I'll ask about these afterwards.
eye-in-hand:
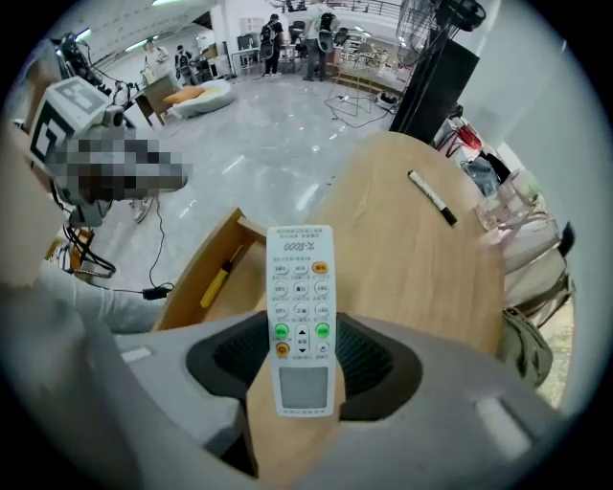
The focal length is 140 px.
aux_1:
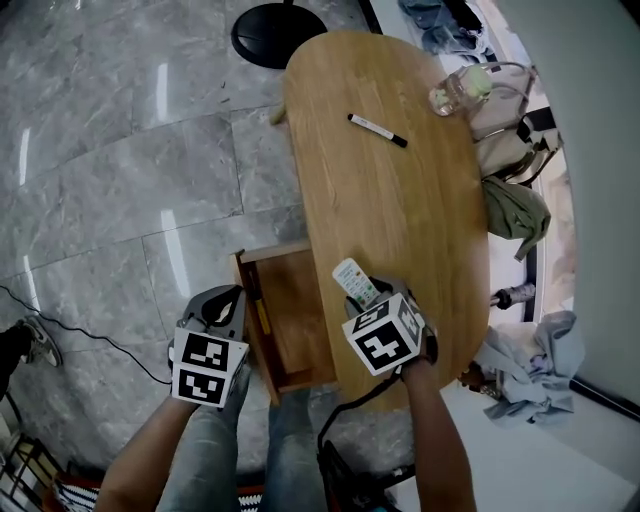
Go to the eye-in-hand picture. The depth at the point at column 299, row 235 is 4.0 inches.
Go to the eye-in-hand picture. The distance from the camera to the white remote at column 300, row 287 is 3.8 inches.
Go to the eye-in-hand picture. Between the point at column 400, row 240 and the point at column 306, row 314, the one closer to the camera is the point at column 306, row 314.
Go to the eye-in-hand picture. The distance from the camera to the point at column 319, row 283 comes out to 3.8 inches.
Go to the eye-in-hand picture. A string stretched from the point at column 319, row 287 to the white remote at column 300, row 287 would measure 0.5 inches.
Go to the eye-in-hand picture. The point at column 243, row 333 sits 2.8 inches from the camera.
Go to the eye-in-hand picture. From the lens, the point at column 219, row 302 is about 10.4 inches away.
